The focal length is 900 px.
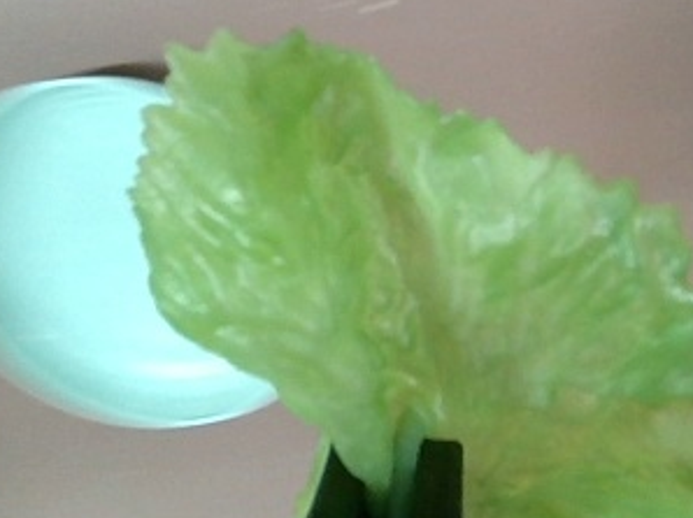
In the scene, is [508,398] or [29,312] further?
[29,312]

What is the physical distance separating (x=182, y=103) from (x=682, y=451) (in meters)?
0.11

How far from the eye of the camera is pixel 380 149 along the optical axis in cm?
15.9

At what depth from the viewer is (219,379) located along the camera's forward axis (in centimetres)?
50.6

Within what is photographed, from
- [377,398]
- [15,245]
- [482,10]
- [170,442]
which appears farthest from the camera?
[170,442]

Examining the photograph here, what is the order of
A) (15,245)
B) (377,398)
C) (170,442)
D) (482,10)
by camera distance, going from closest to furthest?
1. (377,398)
2. (482,10)
3. (15,245)
4. (170,442)

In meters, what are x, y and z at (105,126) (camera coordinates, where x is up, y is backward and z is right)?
(0.065, -0.445, -0.114)

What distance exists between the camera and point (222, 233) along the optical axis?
158 mm

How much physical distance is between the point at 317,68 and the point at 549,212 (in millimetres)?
49

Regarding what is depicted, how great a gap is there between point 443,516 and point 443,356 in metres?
0.03

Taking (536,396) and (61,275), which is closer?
(536,396)

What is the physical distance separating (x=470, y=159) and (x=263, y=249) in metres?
0.04

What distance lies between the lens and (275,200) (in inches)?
6.16

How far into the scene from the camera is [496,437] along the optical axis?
158 mm

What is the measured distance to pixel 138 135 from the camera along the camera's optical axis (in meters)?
0.44

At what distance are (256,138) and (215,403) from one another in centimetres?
36.3

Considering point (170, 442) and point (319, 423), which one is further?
point (170, 442)

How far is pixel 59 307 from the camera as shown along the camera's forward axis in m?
0.51

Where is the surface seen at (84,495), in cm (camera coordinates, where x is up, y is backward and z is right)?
(-14.4, -59.4, -15.8)

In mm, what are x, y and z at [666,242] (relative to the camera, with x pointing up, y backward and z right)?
(3, -163, 60)

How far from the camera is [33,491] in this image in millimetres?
600

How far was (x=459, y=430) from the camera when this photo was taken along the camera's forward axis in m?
0.16
